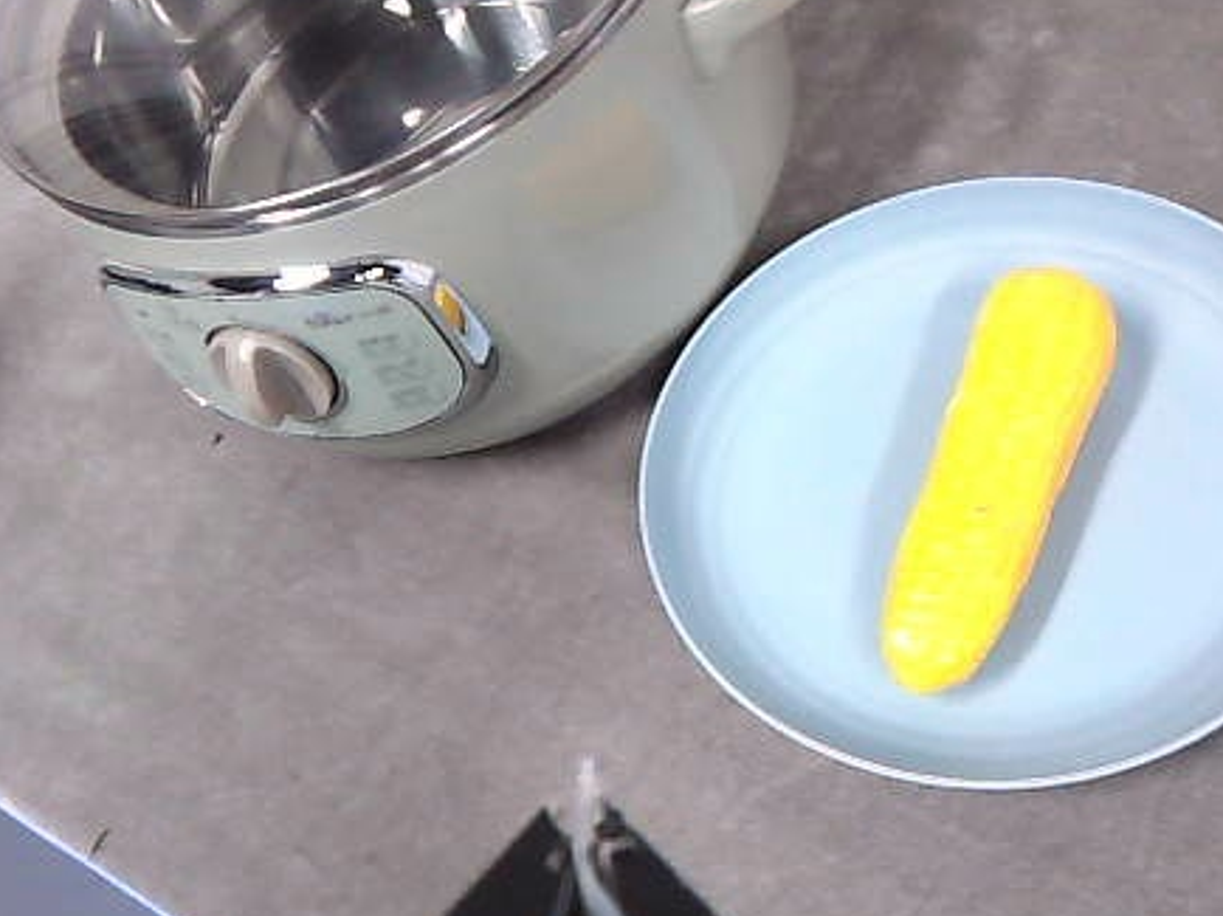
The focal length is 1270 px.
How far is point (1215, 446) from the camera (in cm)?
36.7
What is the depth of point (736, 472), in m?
0.41
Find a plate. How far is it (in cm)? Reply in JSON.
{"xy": [1221, 483], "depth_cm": 36.2}
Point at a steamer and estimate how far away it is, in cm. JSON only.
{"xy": [415, 170], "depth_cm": 32.6}
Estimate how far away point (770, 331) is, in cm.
41.8
